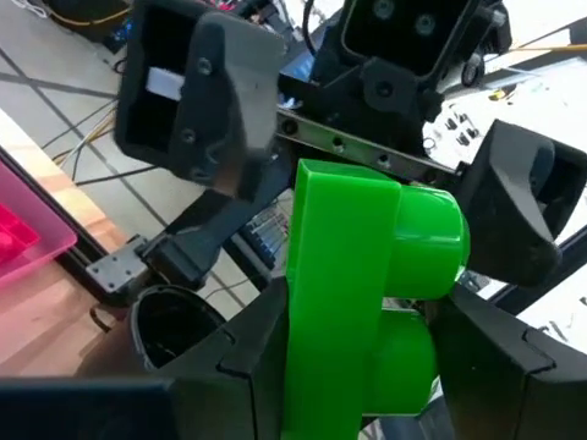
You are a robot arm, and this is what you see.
Input: How far apart are the block @ (354, 304) and point (193, 256) in real space, point to point, in cm? Answer in JSON.
Output: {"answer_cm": 51}
Input: How far apart are point (26, 71) and point (220, 290) in real space, point to point, in cm? Answer in JSON.
Output: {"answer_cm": 189}
Input: How far apart are point (140, 311) and point (522, 119) in real space, point to point, in cm? Answer in JSON.
Output: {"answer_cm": 414}
Input: How far apart are point (10, 108) and point (457, 298) in real space, point to point, in cm? Answer in JSON.
Output: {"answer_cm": 279}
Input: the depth at point (193, 256), in cm? Answer in JSON.
Output: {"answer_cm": 57}
Input: Identify whichever of the block @ (354, 304) and point (26, 71) lies farther from the camera. Answer in JSON.
Output: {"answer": "point (26, 71)"}
